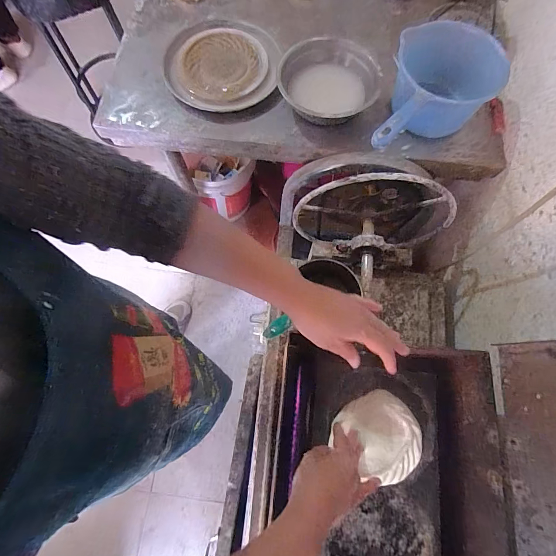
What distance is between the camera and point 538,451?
36.6cm

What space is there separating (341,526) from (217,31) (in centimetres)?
90.0

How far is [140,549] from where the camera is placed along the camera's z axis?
1070 millimetres

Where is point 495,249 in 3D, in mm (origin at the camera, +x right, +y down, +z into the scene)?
(413, -54, 623)

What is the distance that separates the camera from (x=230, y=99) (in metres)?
0.636

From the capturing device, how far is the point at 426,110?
20.51 inches

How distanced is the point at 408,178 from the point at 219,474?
1147 millimetres

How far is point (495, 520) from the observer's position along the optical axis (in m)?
0.402

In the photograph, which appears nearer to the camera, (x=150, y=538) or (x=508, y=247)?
(x=508, y=247)

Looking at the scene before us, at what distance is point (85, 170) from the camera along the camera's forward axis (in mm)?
267

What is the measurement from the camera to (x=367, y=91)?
63.8 cm

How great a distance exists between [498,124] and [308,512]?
73.4 cm

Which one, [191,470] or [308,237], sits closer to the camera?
[308,237]

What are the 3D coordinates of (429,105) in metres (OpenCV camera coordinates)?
(0.239, -0.272, 0.518)

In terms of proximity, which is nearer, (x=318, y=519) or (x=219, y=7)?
(x=318, y=519)

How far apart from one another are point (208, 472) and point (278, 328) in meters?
0.928

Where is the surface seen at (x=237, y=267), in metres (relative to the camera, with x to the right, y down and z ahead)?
(-0.045, -0.012, 0.363)

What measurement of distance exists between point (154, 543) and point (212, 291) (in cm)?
86.9

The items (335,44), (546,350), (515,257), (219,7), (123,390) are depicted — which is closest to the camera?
(123,390)

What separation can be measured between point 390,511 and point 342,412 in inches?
5.61

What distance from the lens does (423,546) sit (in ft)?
1.445

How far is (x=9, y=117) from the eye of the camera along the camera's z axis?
0.727ft

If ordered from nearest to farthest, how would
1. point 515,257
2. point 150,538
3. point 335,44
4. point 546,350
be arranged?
point 546,350, point 515,257, point 335,44, point 150,538
